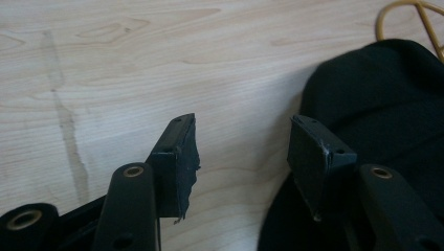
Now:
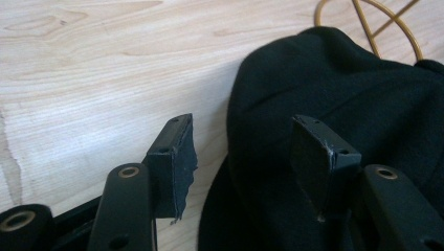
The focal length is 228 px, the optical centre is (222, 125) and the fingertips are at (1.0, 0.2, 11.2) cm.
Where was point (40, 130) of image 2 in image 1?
[105, 136]
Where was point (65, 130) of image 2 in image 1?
[128, 137]
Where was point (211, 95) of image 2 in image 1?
[268, 108]
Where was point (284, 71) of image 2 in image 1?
[360, 87]
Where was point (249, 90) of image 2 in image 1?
[320, 105]
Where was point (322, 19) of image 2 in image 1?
[384, 29]
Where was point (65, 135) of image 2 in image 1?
[128, 142]
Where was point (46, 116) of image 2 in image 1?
[111, 122]
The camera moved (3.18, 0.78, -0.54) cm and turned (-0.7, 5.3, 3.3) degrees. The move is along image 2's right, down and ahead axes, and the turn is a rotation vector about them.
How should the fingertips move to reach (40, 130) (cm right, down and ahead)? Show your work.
Match in image 1: (105, 136)
Lens distortion: small
With the camera's turn undone = (105, 136) rotated by (0.7, -5.3, -3.3) degrees = (78, 141)
Shift in x = 78 - 40 = 38 px
Pixels from centre = 78 - 222 = -144 px
Depth = (focal length * move right - pixels from centre * move ahead) / shift = (228 * 3.18 - (-144) * (-0.54)) / 38 = (725.04 - 77.76) / 38 = 647.28 / 38 = 17.0 cm
Right of the camera = (x - centre x) * depth / focal length = (40 - 222) * 17.0 / 228 = -13.6 cm
Down from the camera = (y - centre y) * depth / focal length = (130 - 125) * 17.0 / 228 = 0.4 cm
From the fingertips = (right, down, depth) - fingertips = (-13.6, 0.4, 17.0) - (1.0, 0.2, 11.2) = (-14.6, 0.2, 5.8) cm
Would the fingertips close on that exact spot? no
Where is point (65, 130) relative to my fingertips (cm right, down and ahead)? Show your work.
Match in image 1: (128, 137)
Lens distortion: small
With the camera's turn undone = (128, 137) rotated by (0.7, -5.3, -3.3) degrees = (103, 141)
Shift in x = 103 - 65 = 38 px
Pixels from centre = 103 - 222 = -119 px
Depth = (focal length * move right - pixels from centre * move ahead) / shift = (228 * 3.18 - (-119) * (-0.54)) / 38 = (725.04 - 64.26) / 38 = 660.78 / 38 = 17.4 cm
Right of the camera = (x - centre x) * depth / focal length = (65 - 222) * 17.4 / 228 = -12.0 cm
Down from the camera = (y - centre y) * depth / focal length = (130 - 125) * 17.4 / 228 = 0.4 cm
From the fingertips = (right, down, depth) - fingertips = (-12.0, 0.4, 17.4) - (1.0, 0.2, 11.2) = (-13.0, 0.2, 6.2) cm
Would the fingertips close on that exact spot? no
